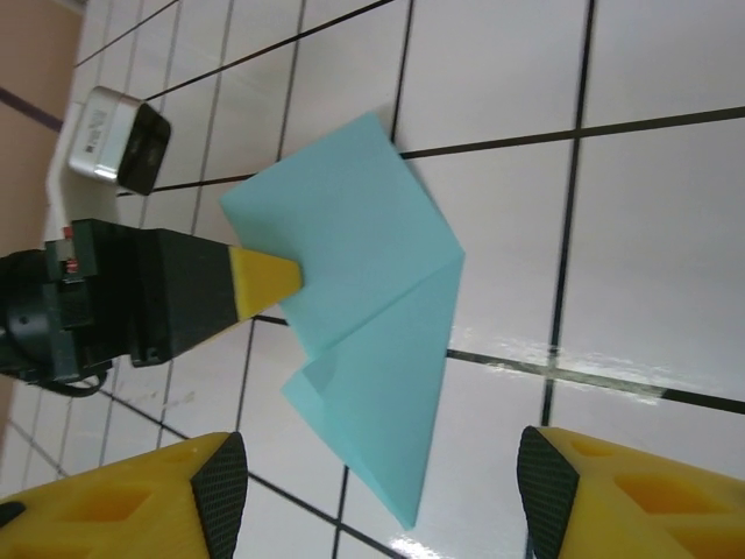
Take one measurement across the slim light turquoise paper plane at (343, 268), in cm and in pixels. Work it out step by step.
Real size ≈ 16.0 cm
Edges: (284, 159), (432, 430)
Size in the image = √((432 − 284)² + (430 − 159)²) = 309 px
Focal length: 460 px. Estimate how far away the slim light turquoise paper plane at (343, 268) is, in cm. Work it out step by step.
Distance from the camera = focal length × real size ÷ size in the image = 460 × 16.0 ÷ 309 = 23.8 cm
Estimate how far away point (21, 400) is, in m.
0.60
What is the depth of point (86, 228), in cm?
18.9
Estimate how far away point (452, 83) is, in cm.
23.6
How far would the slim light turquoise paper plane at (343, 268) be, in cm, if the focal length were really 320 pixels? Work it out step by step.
Distance from the camera = focal length × real size ÷ size in the image = 320 × 16.0 ÷ 309 = 16.6 cm
